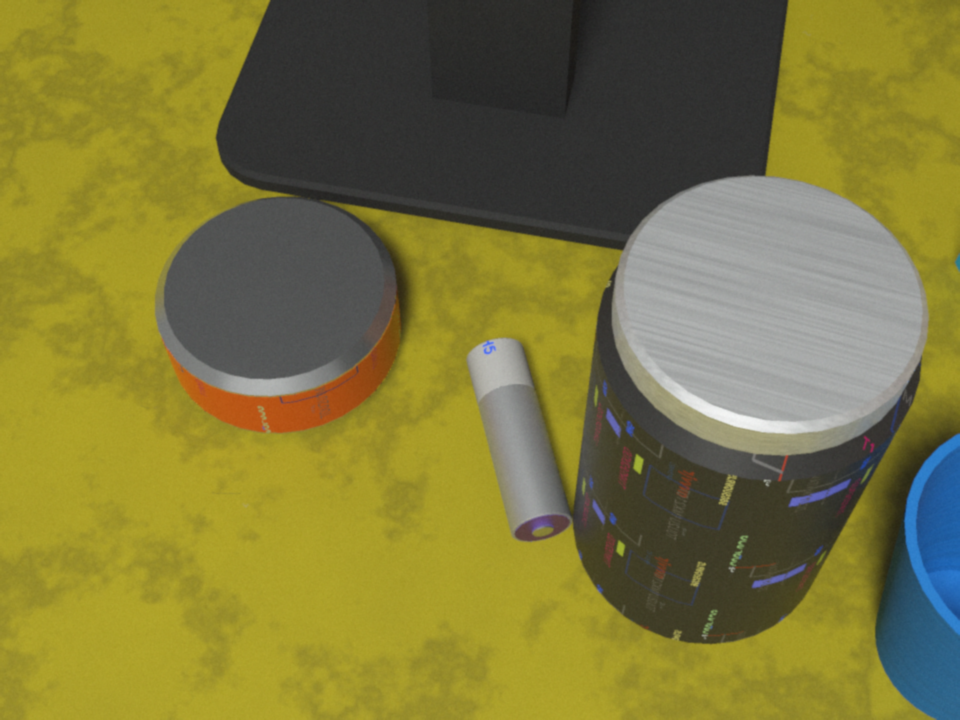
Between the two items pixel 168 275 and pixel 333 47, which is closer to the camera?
pixel 168 275

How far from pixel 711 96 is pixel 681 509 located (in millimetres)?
245

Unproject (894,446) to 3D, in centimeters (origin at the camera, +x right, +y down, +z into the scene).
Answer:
(14.6, 3.1, 46.3)

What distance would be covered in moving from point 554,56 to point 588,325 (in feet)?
0.343

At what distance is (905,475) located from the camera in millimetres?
458

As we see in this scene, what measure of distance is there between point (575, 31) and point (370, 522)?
20.6 cm

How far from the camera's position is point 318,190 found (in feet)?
1.691

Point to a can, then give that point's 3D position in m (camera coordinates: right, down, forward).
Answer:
(279, 314), at (-0.069, -0.016, 0.453)

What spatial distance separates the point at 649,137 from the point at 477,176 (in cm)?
7.2

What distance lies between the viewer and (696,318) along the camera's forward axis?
1.051 feet

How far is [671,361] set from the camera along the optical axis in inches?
12.37

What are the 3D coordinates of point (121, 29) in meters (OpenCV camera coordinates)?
(-0.156, -0.144, 0.573)

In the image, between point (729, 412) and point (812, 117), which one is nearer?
point (729, 412)

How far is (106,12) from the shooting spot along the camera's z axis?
57.8 centimetres

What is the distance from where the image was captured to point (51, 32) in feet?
1.878

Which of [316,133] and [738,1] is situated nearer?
[316,133]

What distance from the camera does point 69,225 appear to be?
51.7 centimetres

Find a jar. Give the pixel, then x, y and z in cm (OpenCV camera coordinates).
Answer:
[740,401], at (6.1, 1.0, 30.8)

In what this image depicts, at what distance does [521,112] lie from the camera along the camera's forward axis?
533 millimetres
